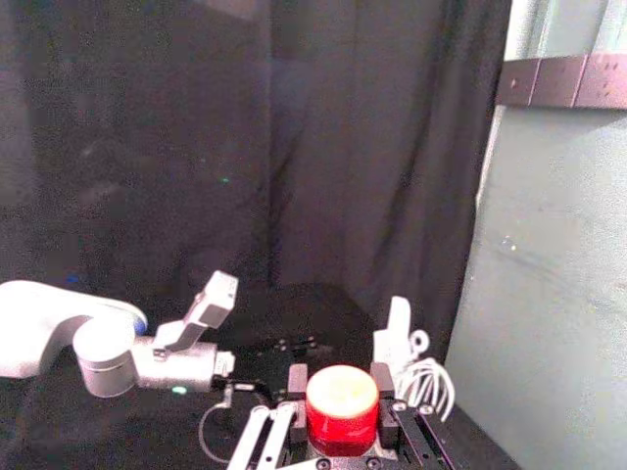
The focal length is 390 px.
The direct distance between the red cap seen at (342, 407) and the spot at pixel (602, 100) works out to 74 centimeters.
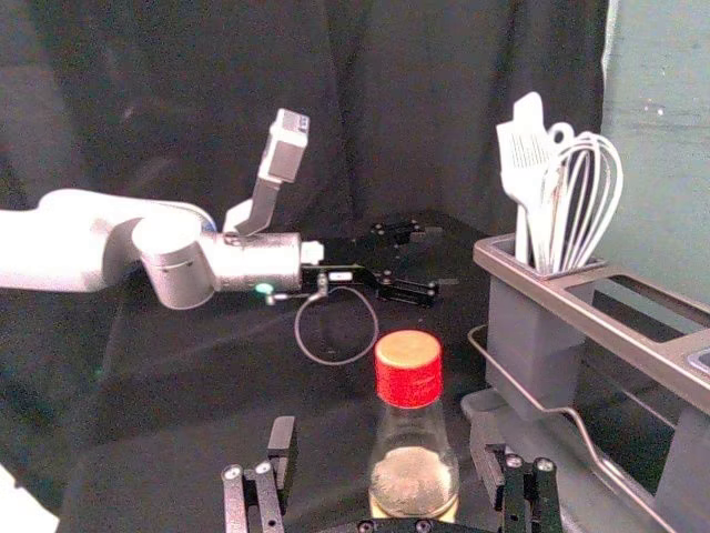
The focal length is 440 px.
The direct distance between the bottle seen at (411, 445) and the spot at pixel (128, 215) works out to 36 centimeters.
